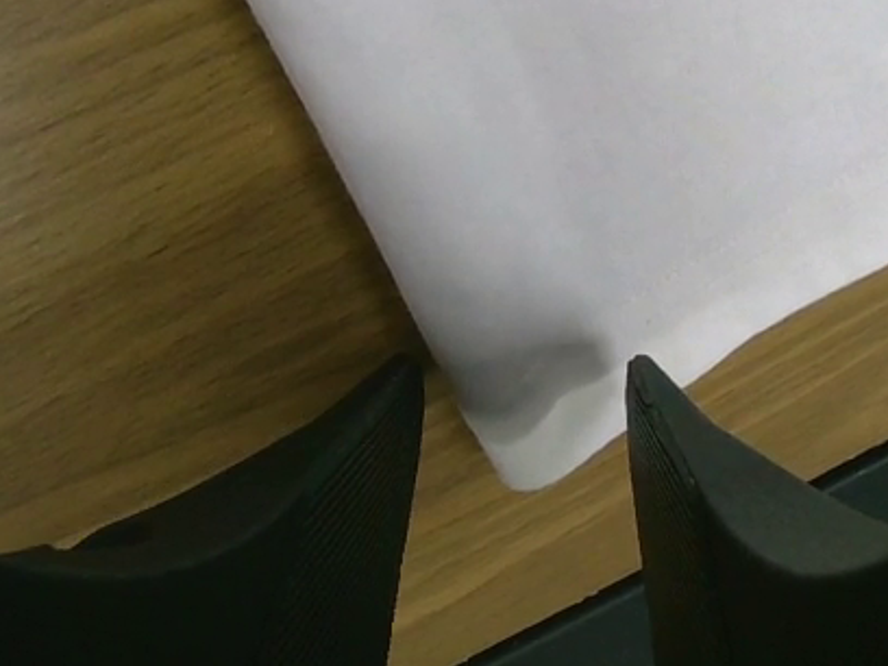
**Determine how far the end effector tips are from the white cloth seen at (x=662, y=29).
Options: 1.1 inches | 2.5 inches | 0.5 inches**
2.5 inches

